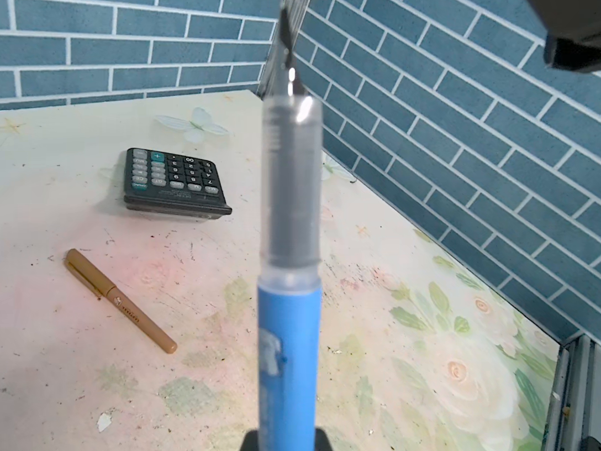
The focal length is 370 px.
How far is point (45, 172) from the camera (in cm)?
43.0
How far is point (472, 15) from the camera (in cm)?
56.5
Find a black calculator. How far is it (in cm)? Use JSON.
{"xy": [169, 182], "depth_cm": 46.2}
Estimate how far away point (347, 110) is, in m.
0.745
